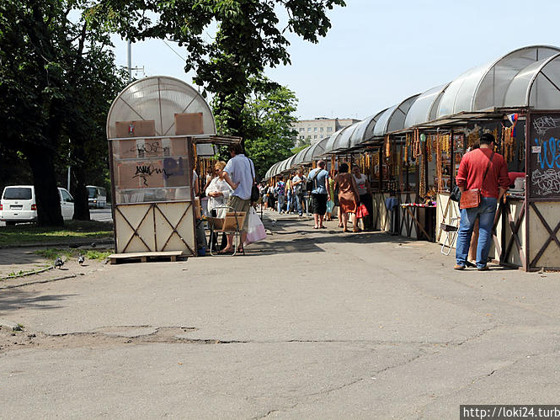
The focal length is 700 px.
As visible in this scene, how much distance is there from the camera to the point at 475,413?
14.5 feet

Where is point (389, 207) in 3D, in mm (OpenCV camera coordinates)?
(3054, -71, 19439)

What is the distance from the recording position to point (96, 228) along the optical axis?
26159mm

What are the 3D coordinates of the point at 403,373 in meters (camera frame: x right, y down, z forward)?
(0.96, 1.27, 5.42)

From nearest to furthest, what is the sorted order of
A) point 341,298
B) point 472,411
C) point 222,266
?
1. point 472,411
2. point 341,298
3. point 222,266

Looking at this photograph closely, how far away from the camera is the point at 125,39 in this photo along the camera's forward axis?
67.4 ft

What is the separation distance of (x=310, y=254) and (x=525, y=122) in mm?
5115

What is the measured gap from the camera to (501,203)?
12036 millimetres

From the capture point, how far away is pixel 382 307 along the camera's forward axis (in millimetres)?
8291

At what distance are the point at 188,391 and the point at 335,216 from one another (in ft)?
86.0

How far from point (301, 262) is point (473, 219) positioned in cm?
340

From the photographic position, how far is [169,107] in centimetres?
1543

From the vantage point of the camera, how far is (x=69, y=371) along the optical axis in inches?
223

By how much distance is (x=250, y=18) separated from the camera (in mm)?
18270

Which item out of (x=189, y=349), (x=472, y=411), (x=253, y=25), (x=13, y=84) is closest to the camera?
(x=472, y=411)

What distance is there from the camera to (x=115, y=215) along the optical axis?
569 inches

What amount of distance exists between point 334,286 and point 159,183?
5839mm

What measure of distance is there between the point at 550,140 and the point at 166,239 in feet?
25.2

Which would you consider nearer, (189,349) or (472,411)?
(472,411)

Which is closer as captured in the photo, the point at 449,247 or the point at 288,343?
the point at 288,343

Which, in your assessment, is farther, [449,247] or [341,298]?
[449,247]

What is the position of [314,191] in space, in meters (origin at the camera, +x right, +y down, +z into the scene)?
(1.13, -0.61, 22.81)

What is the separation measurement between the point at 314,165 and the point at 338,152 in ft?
30.5
